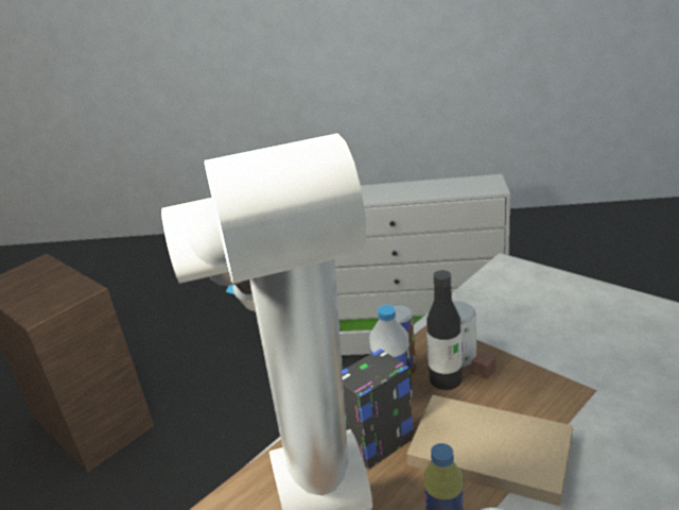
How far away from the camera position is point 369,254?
2.451 m

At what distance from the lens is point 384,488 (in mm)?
979

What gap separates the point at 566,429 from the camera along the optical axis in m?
1.013

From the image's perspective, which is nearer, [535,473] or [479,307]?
[535,473]

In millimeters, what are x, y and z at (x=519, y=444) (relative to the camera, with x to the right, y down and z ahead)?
(282, 298, 995)

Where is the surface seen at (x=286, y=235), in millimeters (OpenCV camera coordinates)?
(-41, -15, 486)

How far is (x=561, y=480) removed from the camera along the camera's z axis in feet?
3.047

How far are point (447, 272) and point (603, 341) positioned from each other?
1.274 ft

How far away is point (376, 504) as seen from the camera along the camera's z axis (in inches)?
37.57

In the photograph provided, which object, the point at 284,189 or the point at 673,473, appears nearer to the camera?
the point at 284,189

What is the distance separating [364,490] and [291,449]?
132 millimetres

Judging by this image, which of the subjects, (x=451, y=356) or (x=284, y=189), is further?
(x=451, y=356)

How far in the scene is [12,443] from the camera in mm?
2357

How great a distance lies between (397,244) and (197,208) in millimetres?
1656

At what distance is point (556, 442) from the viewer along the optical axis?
99.2 centimetres

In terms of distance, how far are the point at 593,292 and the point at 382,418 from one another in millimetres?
645

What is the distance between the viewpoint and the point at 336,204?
0.490 metres
